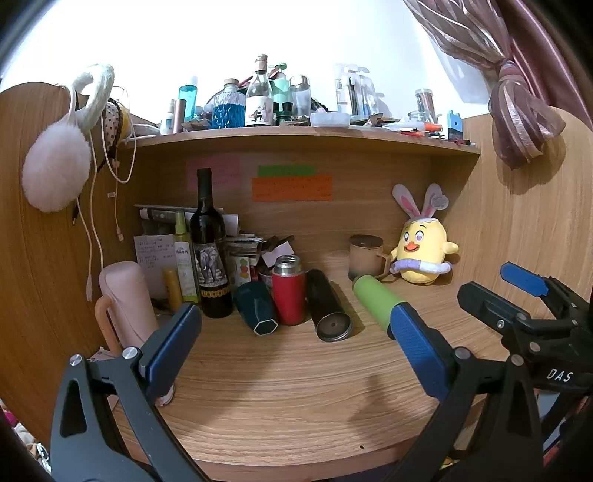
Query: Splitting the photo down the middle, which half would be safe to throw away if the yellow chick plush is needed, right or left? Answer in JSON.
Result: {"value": "left"}
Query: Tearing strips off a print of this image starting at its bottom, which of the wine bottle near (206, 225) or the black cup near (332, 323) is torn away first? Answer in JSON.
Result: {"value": "the black cup"}
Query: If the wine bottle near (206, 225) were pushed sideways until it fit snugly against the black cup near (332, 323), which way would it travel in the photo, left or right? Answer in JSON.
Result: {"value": "right"}
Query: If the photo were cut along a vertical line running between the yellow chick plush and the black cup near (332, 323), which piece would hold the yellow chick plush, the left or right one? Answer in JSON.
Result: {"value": "right"}
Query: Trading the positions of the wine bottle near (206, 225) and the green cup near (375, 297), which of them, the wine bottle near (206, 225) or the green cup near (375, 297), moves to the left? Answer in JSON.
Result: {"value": "the green cup"}
